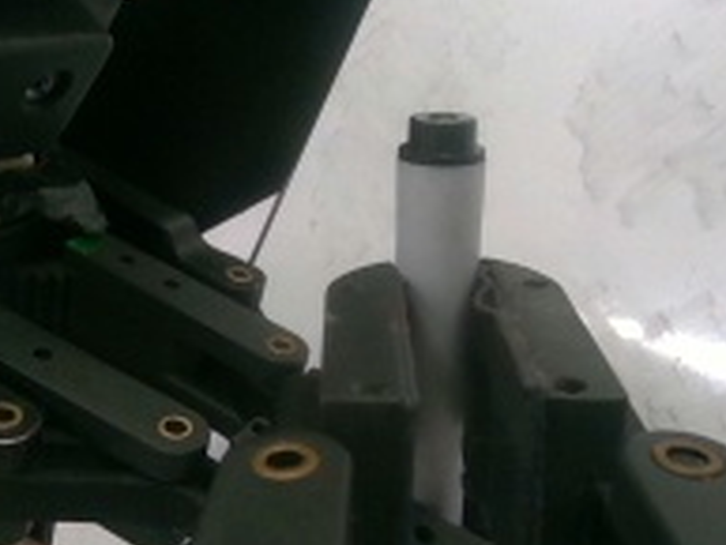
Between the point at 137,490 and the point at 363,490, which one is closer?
the point at 363,490

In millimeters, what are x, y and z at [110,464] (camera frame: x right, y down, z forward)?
(-38, 29, 123)

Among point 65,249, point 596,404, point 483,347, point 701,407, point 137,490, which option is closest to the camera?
point 596,404

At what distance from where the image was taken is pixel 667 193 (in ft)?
0.802

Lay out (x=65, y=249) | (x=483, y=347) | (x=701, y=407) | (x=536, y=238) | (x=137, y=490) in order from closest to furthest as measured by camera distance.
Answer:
(x=483, y=347) → (x=137, y=490) → (x=65, y=249) → (x=701, y=407) → (x=536, y=238)

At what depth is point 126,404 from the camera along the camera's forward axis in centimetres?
12.5

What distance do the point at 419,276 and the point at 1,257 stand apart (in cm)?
8.8

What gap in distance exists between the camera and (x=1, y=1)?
14.6 centimetres

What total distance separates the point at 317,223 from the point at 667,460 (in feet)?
0.914

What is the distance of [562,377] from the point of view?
0.253ft

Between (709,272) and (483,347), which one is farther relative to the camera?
(709,272)

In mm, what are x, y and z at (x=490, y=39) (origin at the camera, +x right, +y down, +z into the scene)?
(49, -89, 313)

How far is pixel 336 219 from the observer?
0.337 meters

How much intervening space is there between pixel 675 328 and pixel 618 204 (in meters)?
0.045

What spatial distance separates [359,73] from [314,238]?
0.250ft

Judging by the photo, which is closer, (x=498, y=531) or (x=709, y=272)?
(x=498, y=531)

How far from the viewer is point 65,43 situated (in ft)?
0.503

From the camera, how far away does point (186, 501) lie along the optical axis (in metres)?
0.122

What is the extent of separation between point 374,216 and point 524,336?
24.0cm

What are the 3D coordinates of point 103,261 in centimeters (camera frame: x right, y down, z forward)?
(-4.9, -0.2, 15.5)

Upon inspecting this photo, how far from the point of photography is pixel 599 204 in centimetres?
25.8

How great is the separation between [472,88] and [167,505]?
0.746 ft

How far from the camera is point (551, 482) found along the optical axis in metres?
0.075
